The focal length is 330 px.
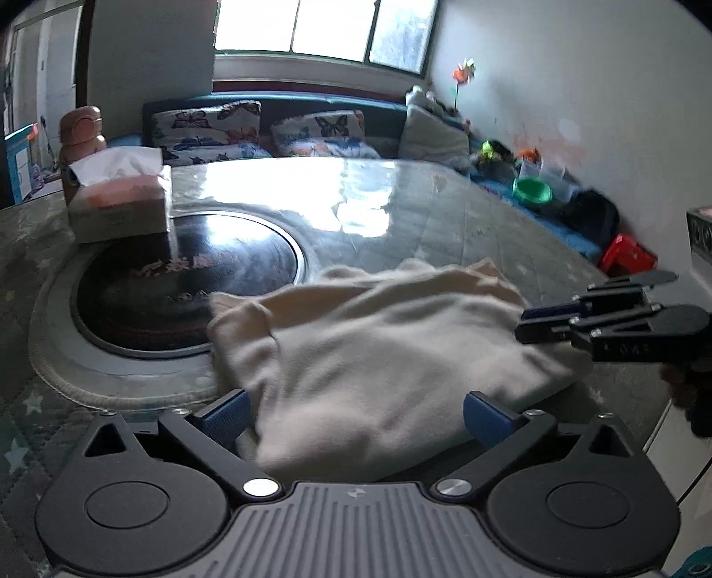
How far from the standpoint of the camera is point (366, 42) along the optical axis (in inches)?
85.40

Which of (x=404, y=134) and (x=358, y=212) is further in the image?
(x=404, y=134)

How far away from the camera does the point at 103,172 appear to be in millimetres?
252

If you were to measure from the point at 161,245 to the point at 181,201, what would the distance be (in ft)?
0.393

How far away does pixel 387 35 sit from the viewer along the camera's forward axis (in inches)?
85.90

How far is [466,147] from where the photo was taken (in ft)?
7.051

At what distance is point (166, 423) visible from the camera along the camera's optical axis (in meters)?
0.081

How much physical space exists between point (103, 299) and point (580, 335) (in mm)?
373

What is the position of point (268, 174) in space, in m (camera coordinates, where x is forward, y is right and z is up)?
(0.492, -0.148, 0.227)

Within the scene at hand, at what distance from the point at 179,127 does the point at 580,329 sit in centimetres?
180.2

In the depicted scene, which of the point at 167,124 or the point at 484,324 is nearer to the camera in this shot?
the point at 484,324

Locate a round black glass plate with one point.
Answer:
[187,285]

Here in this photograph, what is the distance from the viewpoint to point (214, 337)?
196 mm

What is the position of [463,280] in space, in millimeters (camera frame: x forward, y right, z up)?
(295, 98, 31)

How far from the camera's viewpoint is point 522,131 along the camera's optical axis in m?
1.953

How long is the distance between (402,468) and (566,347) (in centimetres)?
18.3

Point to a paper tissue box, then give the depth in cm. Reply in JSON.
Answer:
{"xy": [120, 205], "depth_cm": 26.0}

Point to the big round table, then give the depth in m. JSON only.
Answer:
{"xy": [445, 214], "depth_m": 0.488}

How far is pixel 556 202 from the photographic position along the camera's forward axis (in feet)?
5.360

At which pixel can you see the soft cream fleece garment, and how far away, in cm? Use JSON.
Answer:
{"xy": [378, 347], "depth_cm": 21.3}

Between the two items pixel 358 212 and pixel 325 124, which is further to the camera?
pixel 325 124
